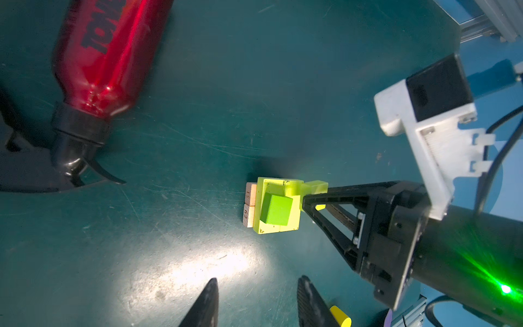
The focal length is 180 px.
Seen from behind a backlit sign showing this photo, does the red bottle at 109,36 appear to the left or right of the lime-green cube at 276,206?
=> right
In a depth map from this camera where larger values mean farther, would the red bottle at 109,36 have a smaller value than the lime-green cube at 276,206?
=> yes
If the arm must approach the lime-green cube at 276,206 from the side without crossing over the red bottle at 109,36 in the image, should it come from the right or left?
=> right
